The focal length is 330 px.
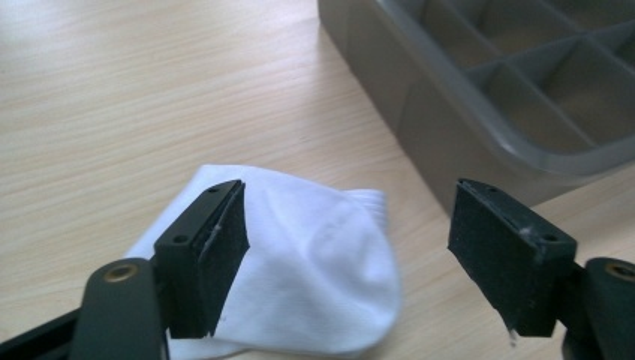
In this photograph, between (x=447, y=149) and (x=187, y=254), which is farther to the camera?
(x=447, y=149)

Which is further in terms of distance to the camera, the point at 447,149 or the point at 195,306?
the point at 447,149

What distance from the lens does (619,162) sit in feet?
0.353

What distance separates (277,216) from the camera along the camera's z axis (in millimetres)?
171

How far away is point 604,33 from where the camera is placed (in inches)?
7.57

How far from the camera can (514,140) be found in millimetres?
111

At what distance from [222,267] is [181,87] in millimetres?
189

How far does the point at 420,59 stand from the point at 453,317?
0.122 metres

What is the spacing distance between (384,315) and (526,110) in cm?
13.3

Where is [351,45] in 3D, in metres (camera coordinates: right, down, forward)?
(0.023, -0.092, 0.223)

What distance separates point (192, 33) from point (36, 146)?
13.6cm

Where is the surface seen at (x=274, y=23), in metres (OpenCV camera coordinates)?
(-0.036, -0.130, 0.269)

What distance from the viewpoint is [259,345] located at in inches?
5.89

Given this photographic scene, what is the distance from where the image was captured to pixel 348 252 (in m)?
0.161

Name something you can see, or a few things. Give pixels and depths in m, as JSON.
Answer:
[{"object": "sock", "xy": [313, 255], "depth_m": 0.158}]

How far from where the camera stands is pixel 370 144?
0.680ft

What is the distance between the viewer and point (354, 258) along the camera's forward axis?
0.161m

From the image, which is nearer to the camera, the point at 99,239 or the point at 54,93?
the point at 99,239
